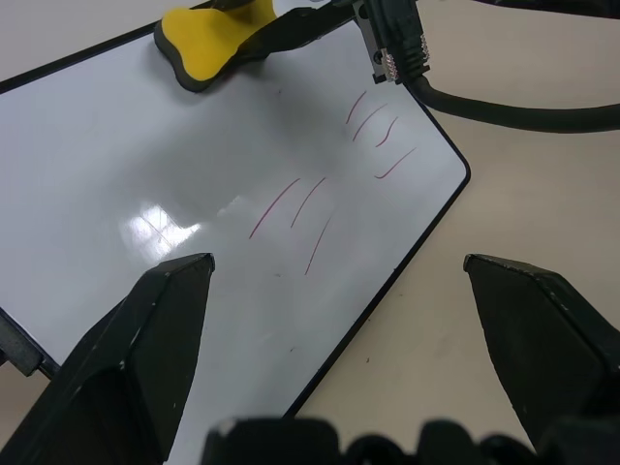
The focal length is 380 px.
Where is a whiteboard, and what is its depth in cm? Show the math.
Pixel: (145, 145)
Edge pixels: (66, 68), (356, 328)
Span in pixels = sqrt((356 - 66)**2 + (328 - 68)**2) = 389 px
Real span ~ 21.0 cm
Distance = focal length * real span / span in pixels = 380 * 21.0 / 389 = 20.5 cm
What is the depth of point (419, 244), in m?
0.280
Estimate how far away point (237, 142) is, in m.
0.225
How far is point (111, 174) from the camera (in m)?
0.184
